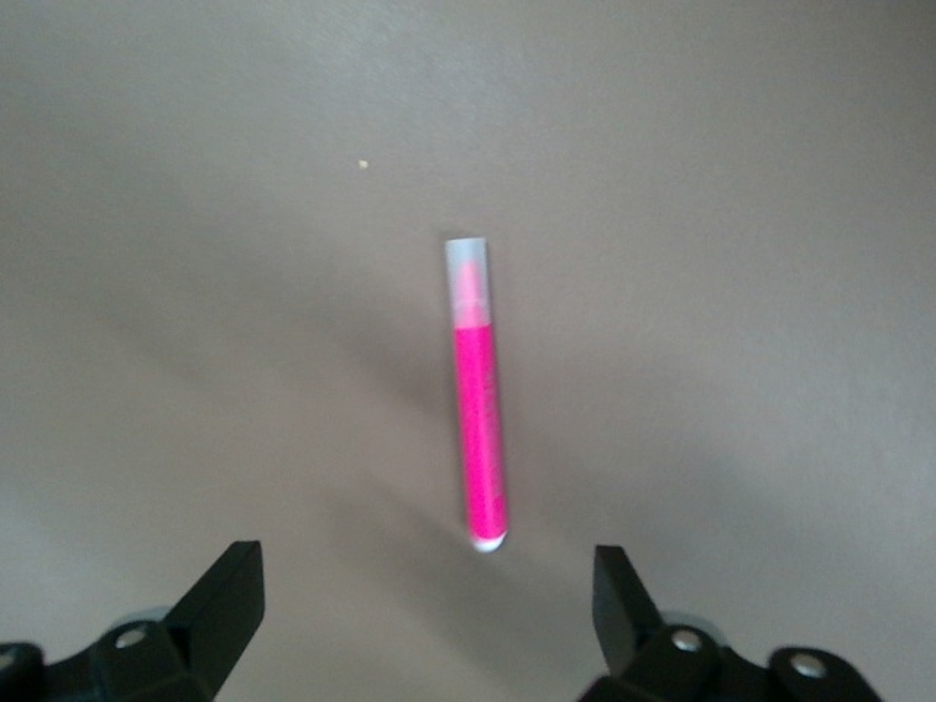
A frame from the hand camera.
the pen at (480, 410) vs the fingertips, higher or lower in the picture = Higher.
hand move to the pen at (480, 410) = Right 15 mm, up 28 mm, forward 72 mm.
